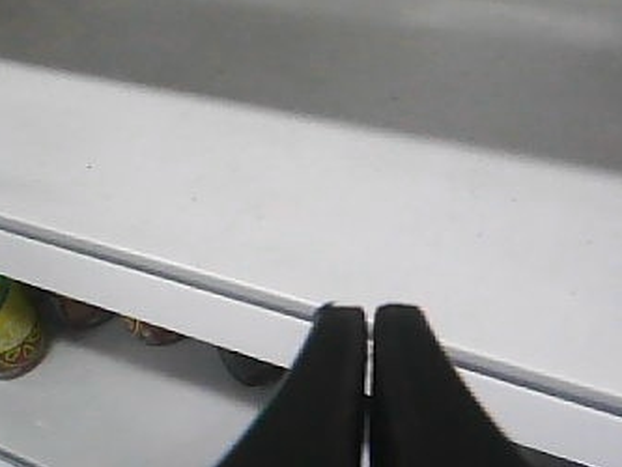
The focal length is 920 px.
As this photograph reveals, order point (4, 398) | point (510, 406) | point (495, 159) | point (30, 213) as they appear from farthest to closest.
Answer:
point (4, 398)
point (30, 213)
point (495, 159)
point (510, 406)

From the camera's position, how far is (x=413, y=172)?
49.4cm

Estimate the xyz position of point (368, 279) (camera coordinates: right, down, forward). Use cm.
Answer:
(2.8, 2.2, 43.7)

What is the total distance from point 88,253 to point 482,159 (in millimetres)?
220

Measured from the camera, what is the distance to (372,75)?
58.1 cm

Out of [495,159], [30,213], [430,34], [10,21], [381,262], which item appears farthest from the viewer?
[10,21]

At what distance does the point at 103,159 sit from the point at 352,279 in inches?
7.78

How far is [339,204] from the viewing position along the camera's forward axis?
48.5cm

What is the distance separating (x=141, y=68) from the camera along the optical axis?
64.1 cm

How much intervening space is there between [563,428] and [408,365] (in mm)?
297

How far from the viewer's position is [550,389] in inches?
14.99

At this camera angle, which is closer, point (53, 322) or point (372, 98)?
point (372, 98)

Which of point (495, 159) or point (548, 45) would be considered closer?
point (495, 159)

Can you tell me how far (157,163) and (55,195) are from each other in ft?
0.20

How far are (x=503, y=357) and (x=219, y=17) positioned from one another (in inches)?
15.48

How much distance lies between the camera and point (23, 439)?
796 millimetres

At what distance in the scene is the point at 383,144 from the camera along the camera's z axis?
0.52 metres

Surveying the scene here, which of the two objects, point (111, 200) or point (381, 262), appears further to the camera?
point (111, 200)

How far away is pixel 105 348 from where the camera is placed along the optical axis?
866 mm

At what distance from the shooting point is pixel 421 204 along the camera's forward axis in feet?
1.55

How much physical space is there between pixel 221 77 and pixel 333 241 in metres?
0.20

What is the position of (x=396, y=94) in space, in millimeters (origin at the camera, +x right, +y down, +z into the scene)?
(53, -86, 559)

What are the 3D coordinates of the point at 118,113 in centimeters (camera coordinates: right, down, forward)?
(-12.4, -7.8, 59.9)
